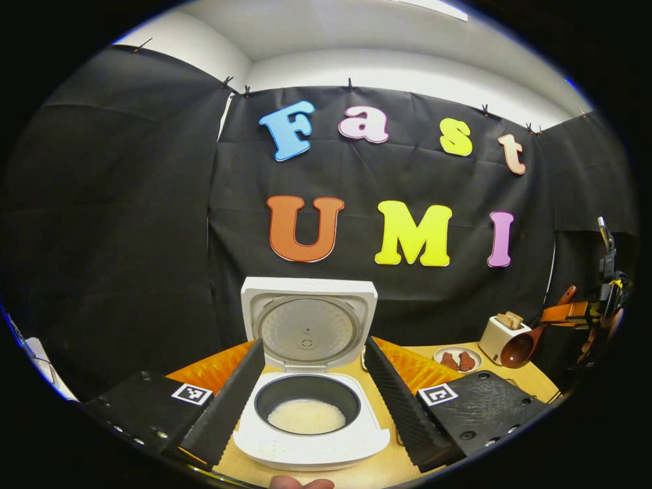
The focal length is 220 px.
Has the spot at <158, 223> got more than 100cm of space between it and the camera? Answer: No
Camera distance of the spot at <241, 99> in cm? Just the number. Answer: 83.3
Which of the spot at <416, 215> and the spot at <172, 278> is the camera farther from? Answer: spot at <416, 215>
